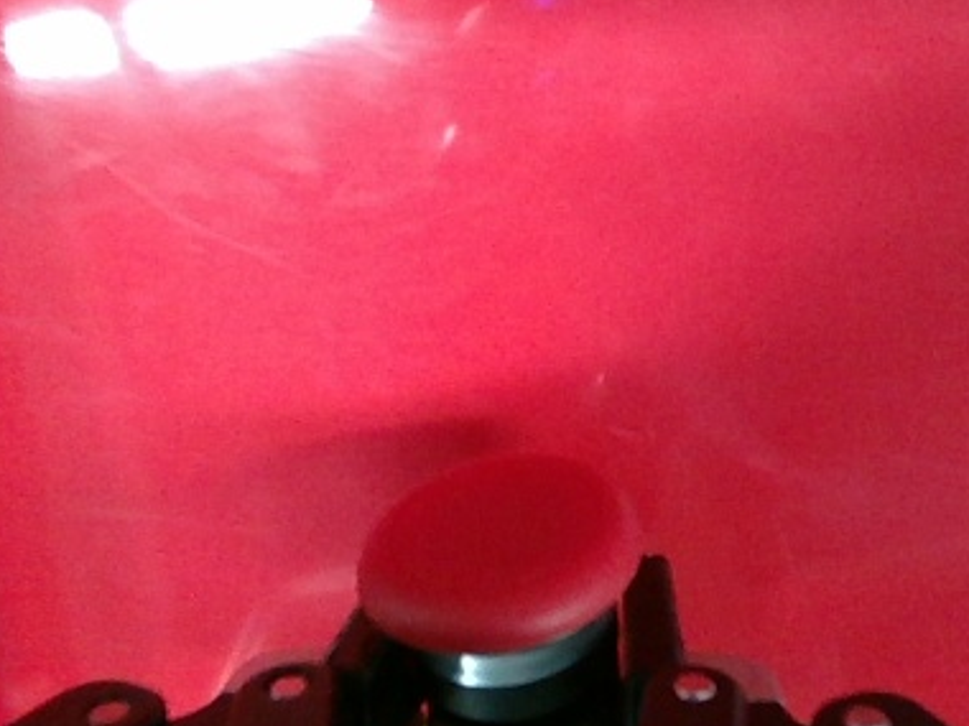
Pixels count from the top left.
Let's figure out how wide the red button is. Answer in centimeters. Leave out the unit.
3.7
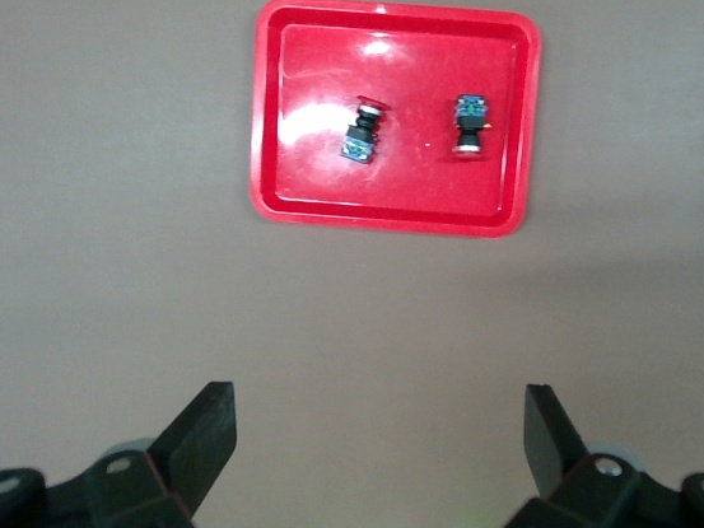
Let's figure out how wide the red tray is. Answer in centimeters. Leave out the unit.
33.4
